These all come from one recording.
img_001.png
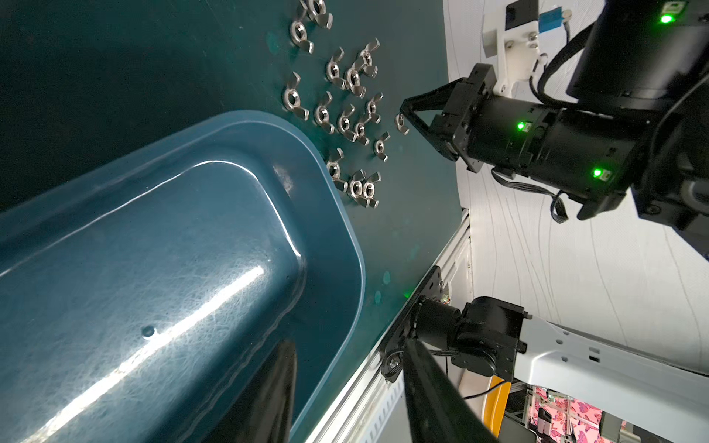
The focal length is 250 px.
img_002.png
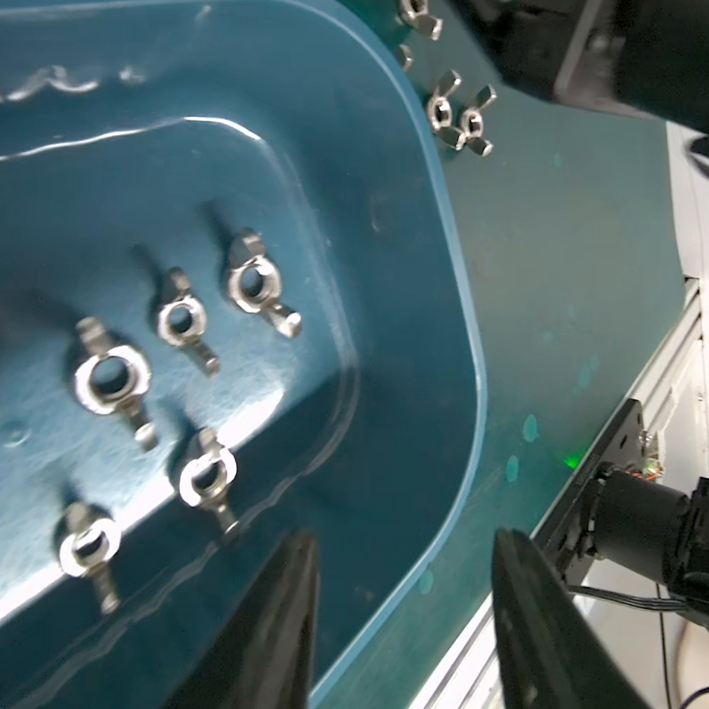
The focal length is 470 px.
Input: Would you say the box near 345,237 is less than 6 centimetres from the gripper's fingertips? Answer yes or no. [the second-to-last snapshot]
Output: no
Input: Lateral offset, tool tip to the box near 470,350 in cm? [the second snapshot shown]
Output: right by 2.1 centimetres
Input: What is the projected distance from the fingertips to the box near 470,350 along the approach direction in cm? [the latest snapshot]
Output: 7.6 centimetres
